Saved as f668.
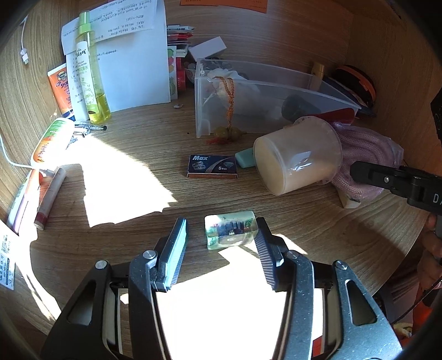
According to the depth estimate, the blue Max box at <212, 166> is 17 cm from the camera.
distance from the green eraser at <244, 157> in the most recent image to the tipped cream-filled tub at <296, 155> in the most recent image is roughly 6 cm
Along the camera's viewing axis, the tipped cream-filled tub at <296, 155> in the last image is 12 cm out.
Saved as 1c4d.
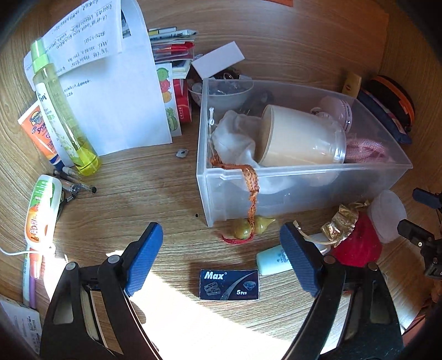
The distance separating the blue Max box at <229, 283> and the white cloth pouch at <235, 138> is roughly 12 cm.
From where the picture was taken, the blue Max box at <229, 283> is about 12 cm away.
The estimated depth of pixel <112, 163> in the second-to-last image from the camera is 18 cm.
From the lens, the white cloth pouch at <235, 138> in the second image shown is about 14 cm away.
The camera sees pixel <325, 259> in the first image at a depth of 11 cm.
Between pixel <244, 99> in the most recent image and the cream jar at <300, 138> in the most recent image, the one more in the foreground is the cream jar at <300, 138> in the most recent image.
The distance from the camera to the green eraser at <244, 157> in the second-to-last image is 17 cm.
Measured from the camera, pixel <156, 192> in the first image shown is 15 cm away.
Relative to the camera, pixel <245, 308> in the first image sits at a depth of 9 cm.
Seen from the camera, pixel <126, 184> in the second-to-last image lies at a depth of 15 cm.
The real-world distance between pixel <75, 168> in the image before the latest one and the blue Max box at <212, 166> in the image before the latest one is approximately 19 cm.
